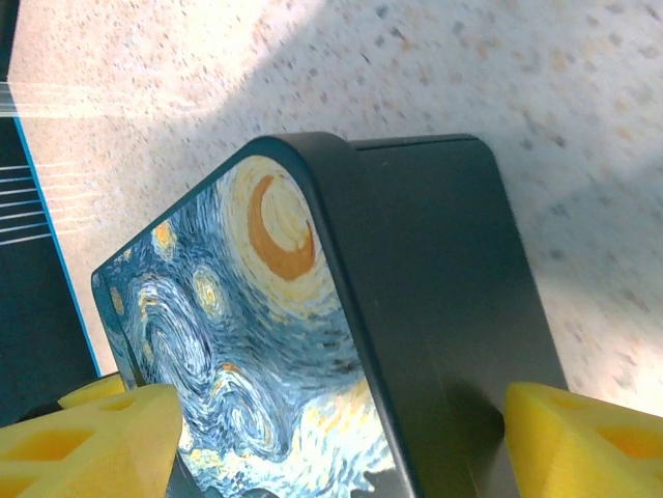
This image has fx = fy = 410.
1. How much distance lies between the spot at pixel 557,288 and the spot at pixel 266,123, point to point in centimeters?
14.0
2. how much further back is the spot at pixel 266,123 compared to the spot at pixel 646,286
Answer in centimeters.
8.8
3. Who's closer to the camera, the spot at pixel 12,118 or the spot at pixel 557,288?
spot at pixel 557,288
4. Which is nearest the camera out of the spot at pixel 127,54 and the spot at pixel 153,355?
spot at pixel 153,355
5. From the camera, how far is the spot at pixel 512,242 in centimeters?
11.2
